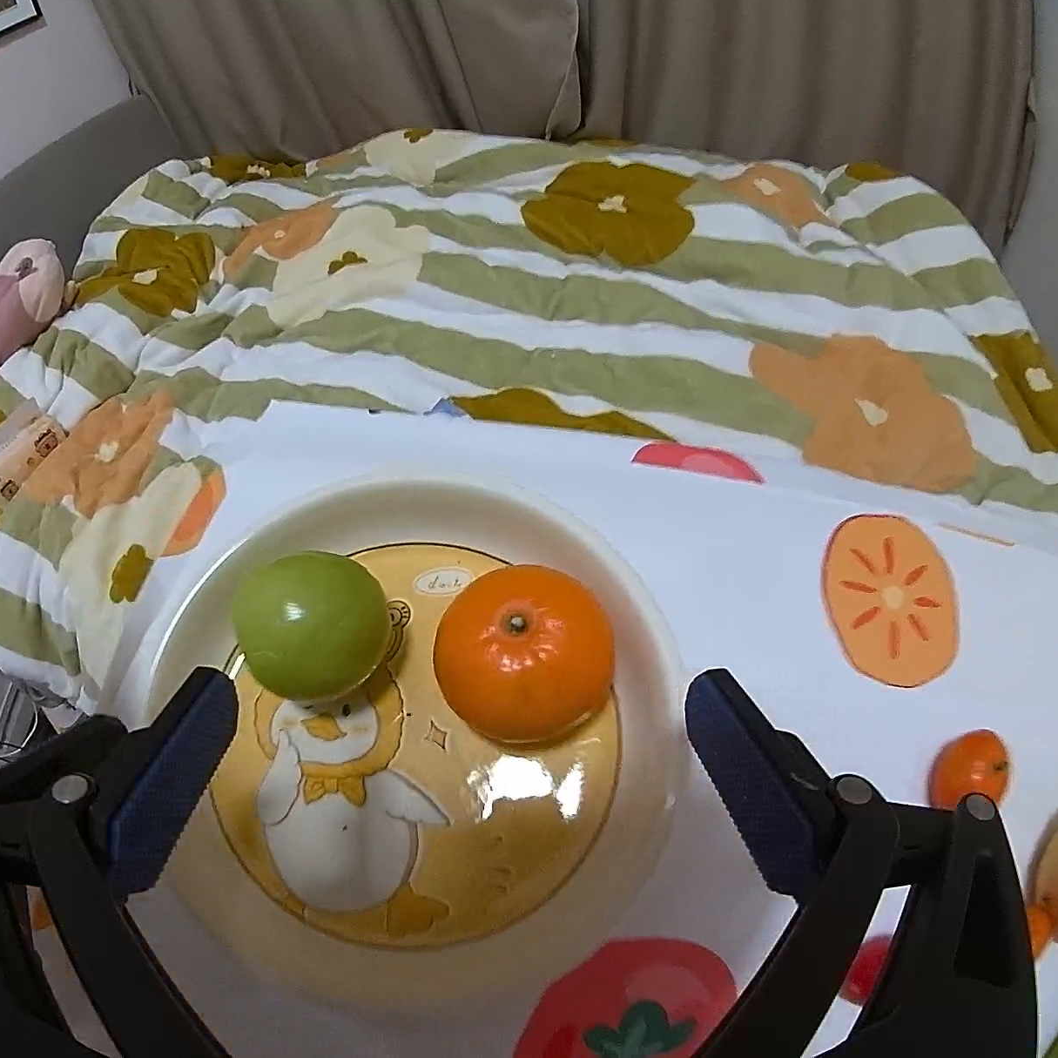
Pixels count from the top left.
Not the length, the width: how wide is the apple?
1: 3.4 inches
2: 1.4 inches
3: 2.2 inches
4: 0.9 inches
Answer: 3
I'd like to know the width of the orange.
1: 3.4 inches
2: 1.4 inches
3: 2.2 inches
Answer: 3
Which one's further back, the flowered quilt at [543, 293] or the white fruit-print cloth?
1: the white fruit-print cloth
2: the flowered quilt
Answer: 2
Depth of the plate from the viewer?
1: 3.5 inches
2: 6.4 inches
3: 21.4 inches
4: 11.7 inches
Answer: 2
